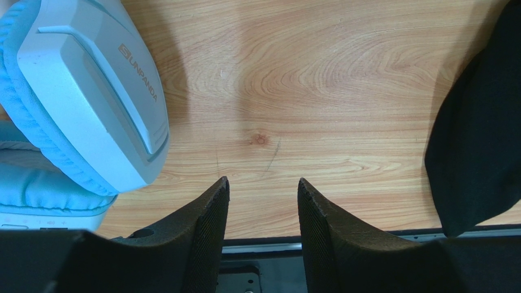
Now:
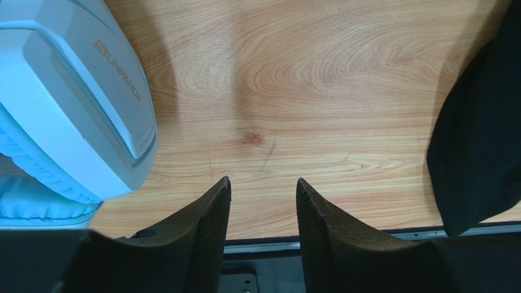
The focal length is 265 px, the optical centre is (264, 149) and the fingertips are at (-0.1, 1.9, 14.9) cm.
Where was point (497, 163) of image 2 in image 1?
[492, 165]
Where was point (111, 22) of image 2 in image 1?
[132, 29]
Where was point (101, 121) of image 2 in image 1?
[122, 117]
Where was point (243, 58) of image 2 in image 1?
[251, 64]
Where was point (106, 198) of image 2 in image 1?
[122, 191]
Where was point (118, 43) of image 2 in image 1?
[138, 48]
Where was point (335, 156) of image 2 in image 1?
[337, 157]
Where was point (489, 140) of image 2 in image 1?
[484, 143]
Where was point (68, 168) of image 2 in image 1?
[91, 160]
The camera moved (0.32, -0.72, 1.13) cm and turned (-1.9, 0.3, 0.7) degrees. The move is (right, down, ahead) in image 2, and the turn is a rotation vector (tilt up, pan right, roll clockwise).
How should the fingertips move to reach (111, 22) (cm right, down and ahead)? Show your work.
In image 1: (132, 29)
Lens distortion: small
With the camera's turn undone = (132, 29) rotated by (1.9, -0.3, -0.7) degrees = (127, 20)
Shift in x = 127 - 111 = 16 px
Pixels from centre = 127 - 264 = -137 px
Depth = (focal length * move right - pixels from centre * move ahead) / shift = (265 * 0.32 - (-137) * 1.13) / 16 = (84.8 - (-154.81)) / 16 = 239.61 / 16 = 15.0 cm
Right of the camera: about -8.8 cm
Down from the camera: about -7.3 cm
From the fingertips = (right, down, depth) - fingertips = (-8.8, -7.3, 15.0) - (-0.1, 1.9, 14.9) = (-8.7, -9.2, 0.1) cm
Between the fingers? no
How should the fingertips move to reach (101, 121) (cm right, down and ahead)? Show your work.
In image 1: (122, 117)
Lens distortion: small
With the camera's turn undone = (122, 117) rotated by (1.9, -0.3, -0.7) degrees = (119, 110)
Shift in x = 119 - 101 = 18 px
Pixels from centre = 119 - 264 = -145 px
Depth = (focal length * move right - pixels from centre * move ahead) / shift = (265 * 0.32 - (-145) * 1.13) / 18 = (84.8 - (-163.85)) / 18 = 248.65 / 18 = 13.8 cm
Right of the camera = (x - centre x) * depth / focal length = (101 - 264) * 13.8 / 265 = -8.5 cm
Down from the camera = (y - centre y) * depth / focal length = (121 - 149) * 13.8 / 265 = -1.5 cm
From the fingertips = (right, down, depth) - fingertips = (-8.5, -1.5, 13.8) - (-0.1, 1.9, 14.9) = (-8.4, -3.4, -1.1) cm
Between the fingers? no
